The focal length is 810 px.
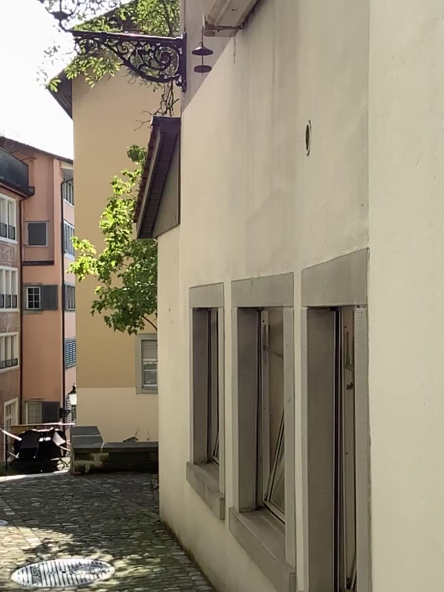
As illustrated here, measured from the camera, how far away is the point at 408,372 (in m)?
1.73

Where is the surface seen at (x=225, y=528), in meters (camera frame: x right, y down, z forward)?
(0.02, 1.37, 4.77)

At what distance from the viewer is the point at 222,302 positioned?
491cm

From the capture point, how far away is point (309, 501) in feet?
10.8

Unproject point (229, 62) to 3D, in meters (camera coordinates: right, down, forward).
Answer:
(0.04, -1.36, 4.80)

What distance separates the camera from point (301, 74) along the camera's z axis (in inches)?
128

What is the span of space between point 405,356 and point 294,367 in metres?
1.58

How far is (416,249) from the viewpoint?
168 centimetres

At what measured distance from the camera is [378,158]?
1980 mm

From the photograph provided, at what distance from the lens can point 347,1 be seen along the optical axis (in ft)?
7.83

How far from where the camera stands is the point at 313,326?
3277mm

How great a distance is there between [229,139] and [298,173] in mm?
1496

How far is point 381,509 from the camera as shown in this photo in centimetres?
197

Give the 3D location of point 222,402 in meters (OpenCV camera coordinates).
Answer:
(0.00, 0.64, 4.91)
